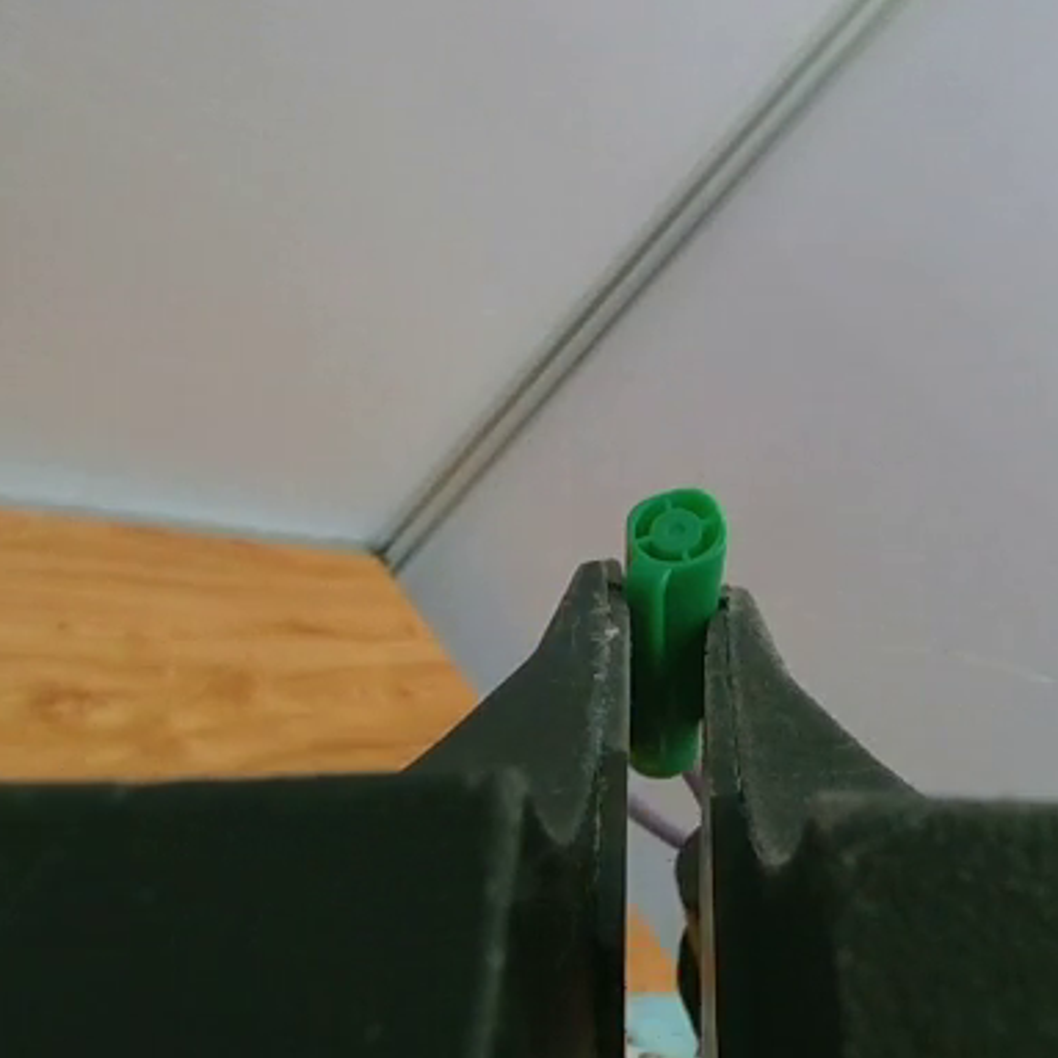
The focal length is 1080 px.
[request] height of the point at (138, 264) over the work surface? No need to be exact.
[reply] It's 17 centimeters up.
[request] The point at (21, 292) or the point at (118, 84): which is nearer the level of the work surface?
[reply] It's the point at (21, 292).
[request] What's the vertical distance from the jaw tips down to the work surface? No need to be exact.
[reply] The drop is 36 centimeters.
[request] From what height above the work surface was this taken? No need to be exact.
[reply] The camera is at 40 centimeters.
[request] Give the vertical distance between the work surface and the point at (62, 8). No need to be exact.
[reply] It's 28 centimeters up.
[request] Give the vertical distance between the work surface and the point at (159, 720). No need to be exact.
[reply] It's 0 centimeters up.
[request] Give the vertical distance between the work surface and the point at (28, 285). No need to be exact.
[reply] It's 13 centimeters up.
